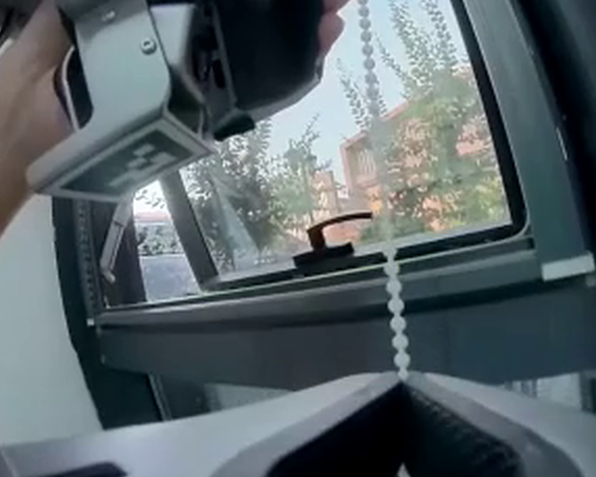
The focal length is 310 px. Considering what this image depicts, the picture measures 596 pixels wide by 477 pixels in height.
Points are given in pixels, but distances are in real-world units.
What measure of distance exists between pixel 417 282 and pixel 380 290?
0.028 metres

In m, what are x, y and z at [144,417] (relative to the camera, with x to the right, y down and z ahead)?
(-0.315, 0.342, 0.590)

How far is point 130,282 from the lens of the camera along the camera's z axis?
62.8cm

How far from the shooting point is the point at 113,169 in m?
0.122

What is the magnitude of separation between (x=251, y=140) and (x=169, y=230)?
298 millimetres

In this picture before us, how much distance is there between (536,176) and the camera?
14.3 cm

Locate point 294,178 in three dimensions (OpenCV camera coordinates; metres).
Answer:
(-0.007, -0.101, 0.535)

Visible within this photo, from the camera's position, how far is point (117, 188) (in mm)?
139

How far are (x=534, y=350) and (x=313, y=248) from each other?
404 mm

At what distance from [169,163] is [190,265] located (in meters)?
0.623

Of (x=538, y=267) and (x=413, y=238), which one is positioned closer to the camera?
(x=538, y=267)

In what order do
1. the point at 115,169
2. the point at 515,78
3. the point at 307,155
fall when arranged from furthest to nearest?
1. the point at 307,155
2. the point at 515,78
3. the point at 115,169

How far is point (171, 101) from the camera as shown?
0.103 m

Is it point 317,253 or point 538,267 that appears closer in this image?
point 538,267

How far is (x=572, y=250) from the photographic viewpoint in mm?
133

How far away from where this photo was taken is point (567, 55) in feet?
0.372

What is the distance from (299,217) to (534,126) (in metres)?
0.432

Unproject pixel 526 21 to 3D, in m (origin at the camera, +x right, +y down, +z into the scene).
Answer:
(0.137, -0.143, 0.139)

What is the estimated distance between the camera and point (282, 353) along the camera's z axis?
0.292 meters

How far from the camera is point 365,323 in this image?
0.238 m

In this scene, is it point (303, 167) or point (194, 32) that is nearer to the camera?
point (194, 32)

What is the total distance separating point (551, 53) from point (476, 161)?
0.238m

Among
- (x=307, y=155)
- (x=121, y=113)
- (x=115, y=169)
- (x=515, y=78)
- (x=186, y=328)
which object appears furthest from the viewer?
(x=307, y=155)
